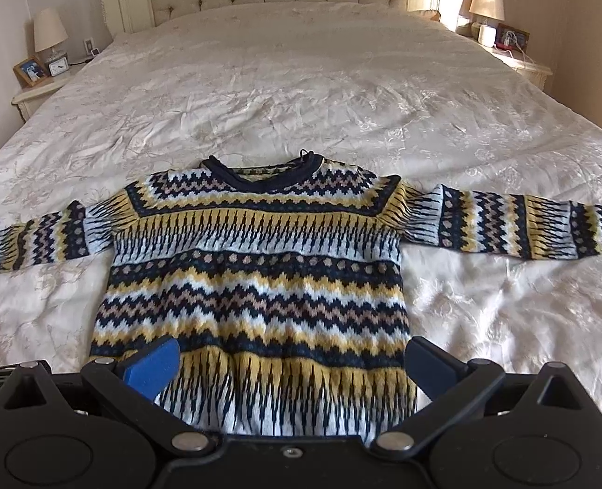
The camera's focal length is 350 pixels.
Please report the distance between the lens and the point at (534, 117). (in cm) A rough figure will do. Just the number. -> 69
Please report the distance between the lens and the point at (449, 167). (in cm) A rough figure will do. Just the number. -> 53
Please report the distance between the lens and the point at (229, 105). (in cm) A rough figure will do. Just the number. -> 71
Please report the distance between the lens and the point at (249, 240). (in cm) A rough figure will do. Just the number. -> 42
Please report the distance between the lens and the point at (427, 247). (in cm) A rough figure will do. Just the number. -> 41
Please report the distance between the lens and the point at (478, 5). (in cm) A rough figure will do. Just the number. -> 128
